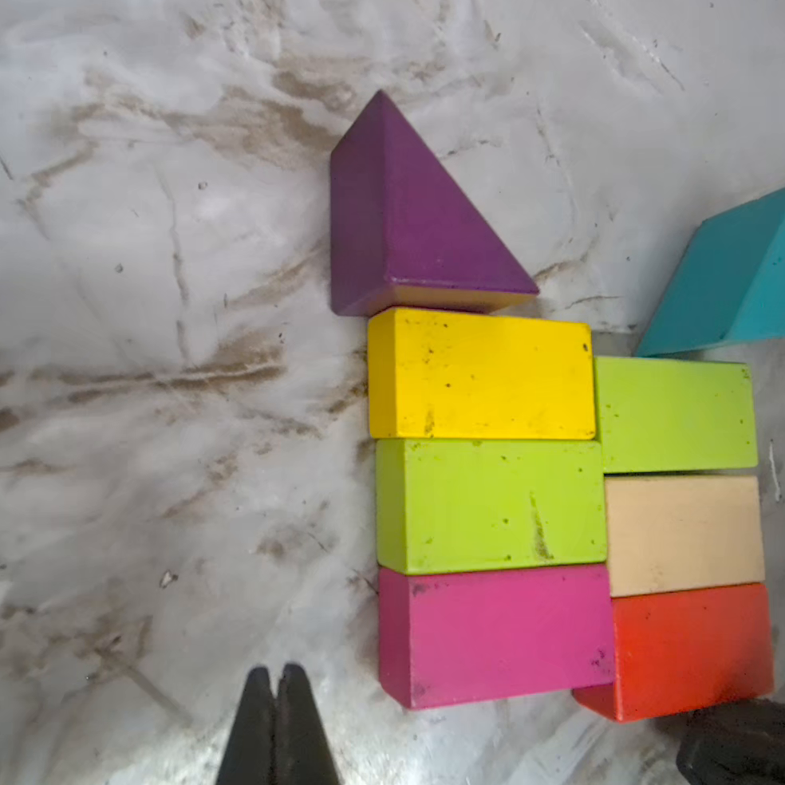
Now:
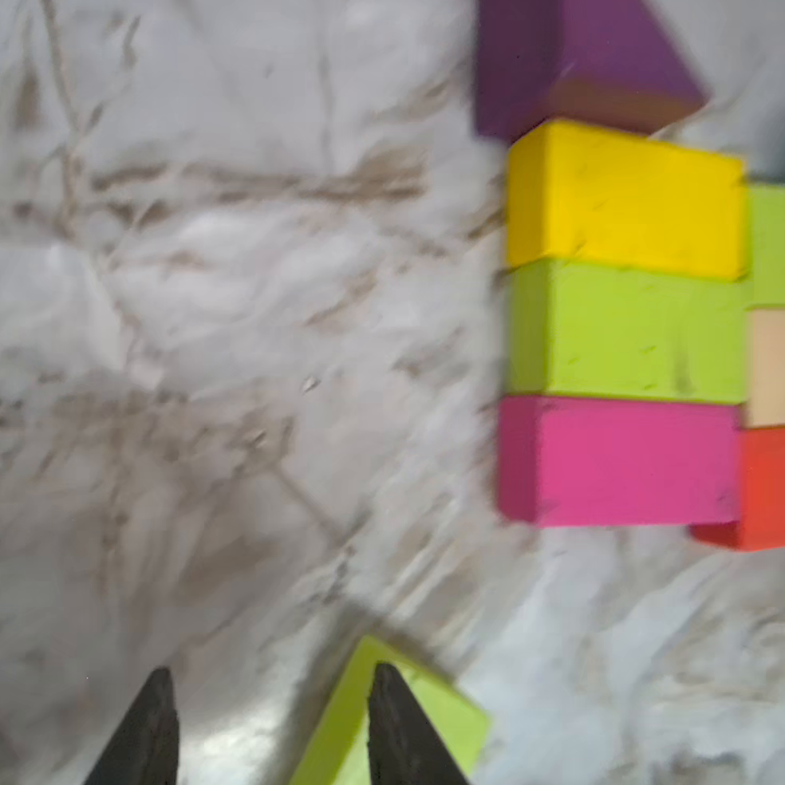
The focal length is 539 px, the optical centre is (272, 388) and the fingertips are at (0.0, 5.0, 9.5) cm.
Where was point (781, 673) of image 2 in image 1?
out of view
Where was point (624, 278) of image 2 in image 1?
[478, 451]
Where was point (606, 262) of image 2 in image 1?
[459, 438]
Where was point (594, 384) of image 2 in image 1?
[453, 562]
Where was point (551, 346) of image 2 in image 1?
[407, 529]
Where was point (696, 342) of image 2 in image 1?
[556, 506]
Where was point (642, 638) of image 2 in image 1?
out of view
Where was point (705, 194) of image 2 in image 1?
[554, 360]
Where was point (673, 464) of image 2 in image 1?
[541, 633]
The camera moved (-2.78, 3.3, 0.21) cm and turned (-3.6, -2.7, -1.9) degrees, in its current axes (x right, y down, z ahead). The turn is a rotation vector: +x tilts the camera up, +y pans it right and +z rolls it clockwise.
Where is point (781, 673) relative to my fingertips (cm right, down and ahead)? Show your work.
Same point in image 1: out of view, so can't triangulate
Depth by eye ≈ 15.8 cm
Right of the camera ≈ 15.0 cm
Down from the camera ≈ 7.8 cm
Offset = (right, down, depth) − fingertips = (15.0, 7.8, 15.8) − (0.0, 5.0, 9.5) = (15.0, 2.8, 6.3) cm
Would the fingertips close on that exact spot? no
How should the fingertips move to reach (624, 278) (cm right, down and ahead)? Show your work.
Same point in image 1: (478, 451)
Lens distortion: small
With the camera's turn undone = (478, 451) rotated by (3.6, 2.7, 1.9) degrees = (505, 425)
Disparity in y = 425 − 278 = 147 px
Pixels from centre = 425 − 388 = 37 px
Depth = (focal length × move down − pixels from centre × move ahead) / disparity = (539 × 3.3 − 37 × 0.21) / 147 = (1778.7 − 7.77) / 147 = 1770.93 / 147 = 12.0 cm
Right of the camera ≈ 7.8 cm
Down from the camera ≈ -2.3 cm
Offset = (right, down, depth) − fingertips = (7.8, -2.3, 12.0) − (0.0, 5.0, 9.5) = (7.8, -7.3, 2.5) cm
Would the fingertips close on that exact spot? no
